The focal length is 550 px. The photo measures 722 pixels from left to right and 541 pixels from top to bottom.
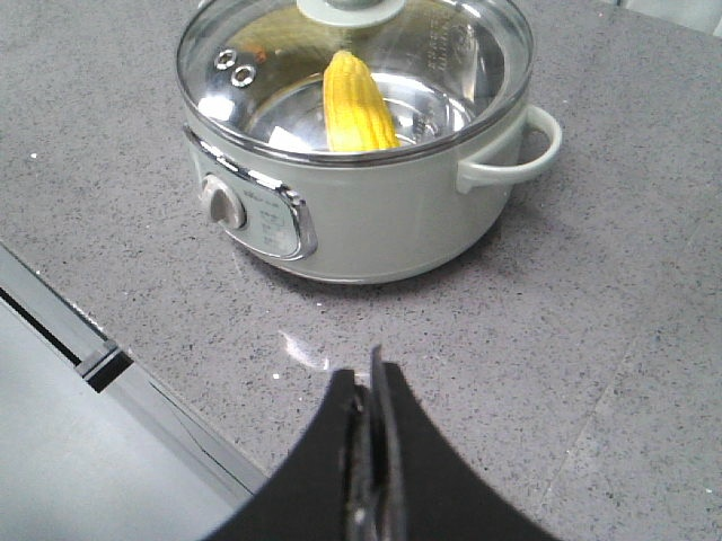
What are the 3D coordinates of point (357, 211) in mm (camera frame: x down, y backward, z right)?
(-28, -332, 0)

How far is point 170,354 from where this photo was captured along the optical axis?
392 millimetres

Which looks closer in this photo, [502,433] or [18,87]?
[502,433]

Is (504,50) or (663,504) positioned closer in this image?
(663,504)

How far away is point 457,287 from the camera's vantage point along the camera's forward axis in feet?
1.369

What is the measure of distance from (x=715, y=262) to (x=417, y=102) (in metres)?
0.263

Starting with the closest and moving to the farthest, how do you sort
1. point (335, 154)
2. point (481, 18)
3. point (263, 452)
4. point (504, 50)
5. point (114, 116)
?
1. point (335, 154)
2. point (263, 452)
3. point (504, 50)
4. point (481, 18)
5. point (114, 116)

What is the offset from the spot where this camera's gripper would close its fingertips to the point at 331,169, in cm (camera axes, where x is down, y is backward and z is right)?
(-8.1, -19.2, -1.8)

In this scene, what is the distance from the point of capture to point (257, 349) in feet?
1.286

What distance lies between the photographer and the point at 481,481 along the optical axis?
7.3 centimetres

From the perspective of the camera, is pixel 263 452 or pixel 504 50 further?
pixel 504 50

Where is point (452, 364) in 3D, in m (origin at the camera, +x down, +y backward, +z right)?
(0.073, -0.378, 0.065)

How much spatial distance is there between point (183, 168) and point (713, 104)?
50.6 cm

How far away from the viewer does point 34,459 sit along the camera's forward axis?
46.79 inches

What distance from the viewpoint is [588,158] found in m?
0.498

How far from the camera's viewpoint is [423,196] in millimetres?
332

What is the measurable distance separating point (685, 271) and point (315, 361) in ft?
0.929

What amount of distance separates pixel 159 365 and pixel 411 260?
18.9cm

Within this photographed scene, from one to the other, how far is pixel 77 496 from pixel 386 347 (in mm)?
1042

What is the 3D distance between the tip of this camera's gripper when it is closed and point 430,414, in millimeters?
255

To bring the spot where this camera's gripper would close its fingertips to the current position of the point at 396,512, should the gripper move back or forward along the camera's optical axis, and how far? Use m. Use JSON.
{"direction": "back", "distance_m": 0.048}

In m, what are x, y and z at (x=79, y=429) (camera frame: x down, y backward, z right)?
(0.376, -1.222, -0.605)

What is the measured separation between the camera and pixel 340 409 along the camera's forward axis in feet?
0.305

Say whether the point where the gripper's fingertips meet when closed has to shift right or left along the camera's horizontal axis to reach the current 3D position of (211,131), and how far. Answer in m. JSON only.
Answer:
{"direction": "left", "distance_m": 0.092}

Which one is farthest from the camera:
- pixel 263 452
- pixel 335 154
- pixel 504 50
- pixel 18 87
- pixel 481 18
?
pixel 18 87

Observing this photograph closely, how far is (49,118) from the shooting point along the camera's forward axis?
0.562 meters

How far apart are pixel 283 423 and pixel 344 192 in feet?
0.507
